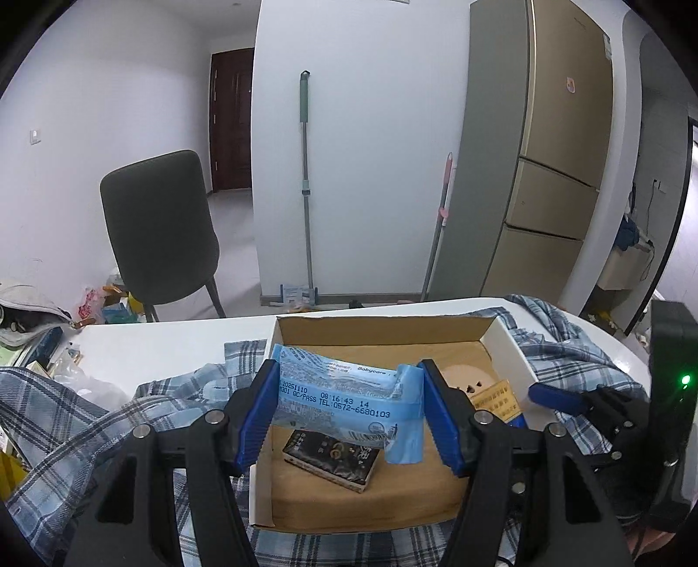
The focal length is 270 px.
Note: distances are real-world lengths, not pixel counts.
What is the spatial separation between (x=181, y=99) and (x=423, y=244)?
3.037m

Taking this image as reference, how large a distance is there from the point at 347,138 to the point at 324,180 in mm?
220

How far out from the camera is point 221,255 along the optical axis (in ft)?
6.547

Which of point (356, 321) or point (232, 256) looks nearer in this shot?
point (356, 321)

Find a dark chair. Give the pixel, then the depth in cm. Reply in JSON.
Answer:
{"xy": [162, 231], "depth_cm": 69.6}

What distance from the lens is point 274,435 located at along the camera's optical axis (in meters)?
0.190

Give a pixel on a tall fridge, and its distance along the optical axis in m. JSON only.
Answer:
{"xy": [545, 152], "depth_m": 0.630}

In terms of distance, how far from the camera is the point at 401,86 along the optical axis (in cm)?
89.2

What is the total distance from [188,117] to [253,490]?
11.820 feet

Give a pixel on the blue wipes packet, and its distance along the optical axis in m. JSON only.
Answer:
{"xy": [345, 397], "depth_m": 0.113}

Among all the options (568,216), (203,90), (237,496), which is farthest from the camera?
(203,90)

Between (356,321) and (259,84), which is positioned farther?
(259,84)

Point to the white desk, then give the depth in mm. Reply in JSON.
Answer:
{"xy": [175, 345], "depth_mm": 261}

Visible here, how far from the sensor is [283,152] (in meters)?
1.029

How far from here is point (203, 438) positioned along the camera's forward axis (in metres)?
0.063

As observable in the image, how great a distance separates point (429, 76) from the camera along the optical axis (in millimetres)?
859

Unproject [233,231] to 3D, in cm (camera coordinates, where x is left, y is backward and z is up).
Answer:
(112.6, -239.1, 61.3)

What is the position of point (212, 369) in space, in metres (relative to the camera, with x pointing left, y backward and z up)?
(0.132, -0.228, -0.073)

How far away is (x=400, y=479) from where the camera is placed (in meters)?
0.168

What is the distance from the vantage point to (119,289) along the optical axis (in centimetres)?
123.3

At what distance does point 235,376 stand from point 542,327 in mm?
424

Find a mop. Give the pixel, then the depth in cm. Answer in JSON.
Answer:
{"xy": [306, 183], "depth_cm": 109.9}

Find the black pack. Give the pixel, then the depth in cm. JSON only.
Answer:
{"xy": [332, 456], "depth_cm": 16.2}
